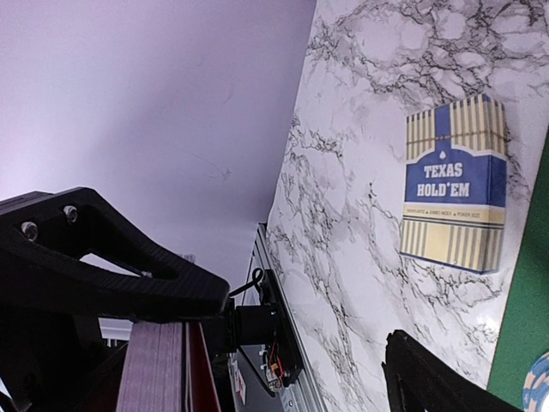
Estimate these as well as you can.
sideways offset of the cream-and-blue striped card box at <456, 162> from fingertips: right 3.9 inches
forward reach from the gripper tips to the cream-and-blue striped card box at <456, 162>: 2.7 inches
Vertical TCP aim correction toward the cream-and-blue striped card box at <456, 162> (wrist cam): up
